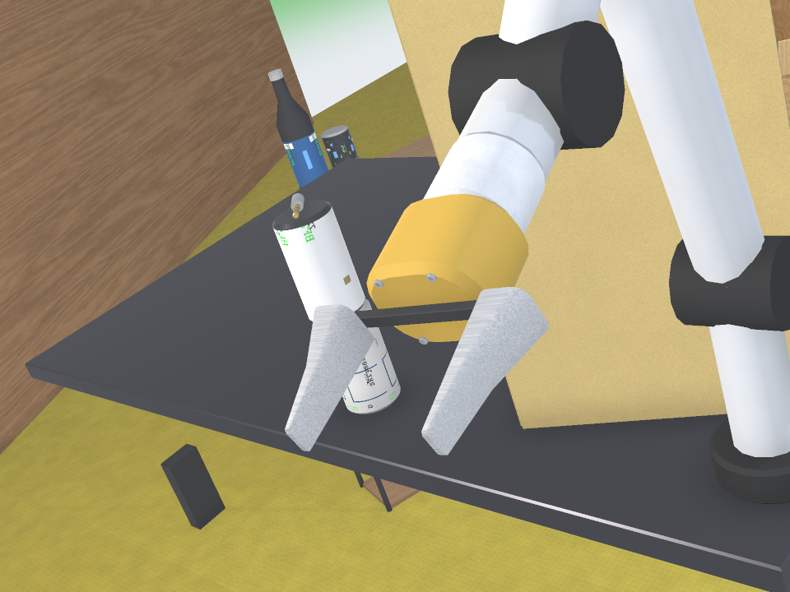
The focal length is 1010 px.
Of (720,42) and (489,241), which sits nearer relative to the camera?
(489,241)

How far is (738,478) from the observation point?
82.1cm

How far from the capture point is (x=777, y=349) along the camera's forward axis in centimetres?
78.1

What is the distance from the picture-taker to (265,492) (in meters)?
2.772

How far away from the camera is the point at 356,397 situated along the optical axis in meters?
1.135

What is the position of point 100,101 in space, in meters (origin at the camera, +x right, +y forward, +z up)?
(-1.257, 4.331, 0.831)

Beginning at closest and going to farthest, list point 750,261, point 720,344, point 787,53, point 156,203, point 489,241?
point 489,241 → point 750,261 → point 720,344 → point 787,53 → point 156,203

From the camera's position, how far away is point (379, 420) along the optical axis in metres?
1.127

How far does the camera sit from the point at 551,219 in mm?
899

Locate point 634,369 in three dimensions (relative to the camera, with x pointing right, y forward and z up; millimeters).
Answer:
(225, 949, -69)

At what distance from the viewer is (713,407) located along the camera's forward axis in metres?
0.943

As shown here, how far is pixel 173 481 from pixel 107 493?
48.8 centimetres

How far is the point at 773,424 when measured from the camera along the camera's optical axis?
0.805 meters

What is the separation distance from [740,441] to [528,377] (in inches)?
8.89

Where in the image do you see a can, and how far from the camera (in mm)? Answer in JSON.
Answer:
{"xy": [318, 257], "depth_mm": 1058}

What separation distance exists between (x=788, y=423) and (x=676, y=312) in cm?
13.1

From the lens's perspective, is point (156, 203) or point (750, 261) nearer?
point (750, 261)

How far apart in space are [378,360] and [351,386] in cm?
4.2
